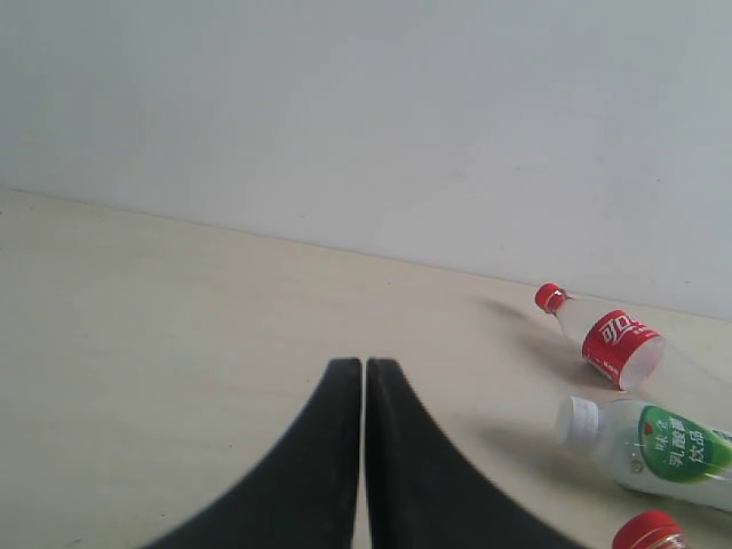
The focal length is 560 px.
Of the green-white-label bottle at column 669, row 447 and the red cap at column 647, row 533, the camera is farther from the green-white-label bottle.
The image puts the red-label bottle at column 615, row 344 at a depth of 53.1cm.
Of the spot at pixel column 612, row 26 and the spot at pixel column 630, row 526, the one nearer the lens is the spot at pixel column 630, row 526.
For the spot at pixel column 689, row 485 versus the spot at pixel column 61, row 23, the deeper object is the spot at pixel column 61, row 23.
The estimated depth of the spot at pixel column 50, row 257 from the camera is 55.3cm.
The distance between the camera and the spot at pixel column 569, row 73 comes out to 60.9cm.
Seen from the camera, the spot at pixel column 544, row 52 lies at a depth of 59.8cm.
